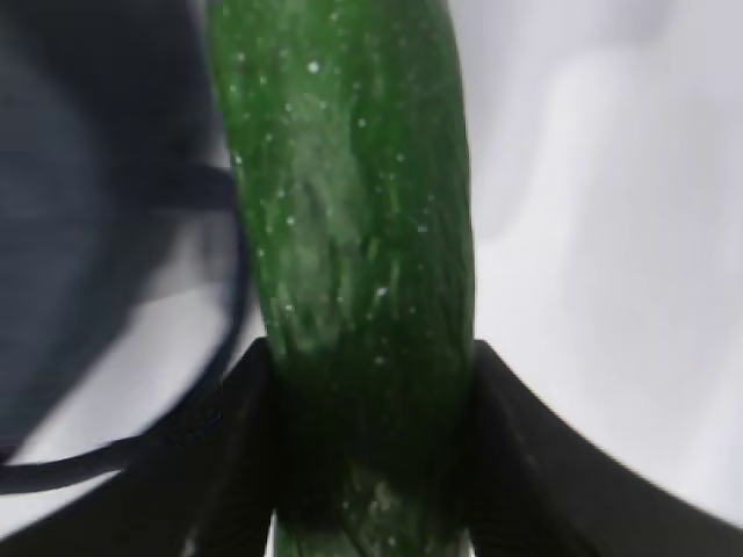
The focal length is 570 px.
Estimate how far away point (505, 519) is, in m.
0.081
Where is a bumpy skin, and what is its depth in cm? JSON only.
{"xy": [339, 92], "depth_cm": 8.4}
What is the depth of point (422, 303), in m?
0.090
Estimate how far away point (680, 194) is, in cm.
20.6
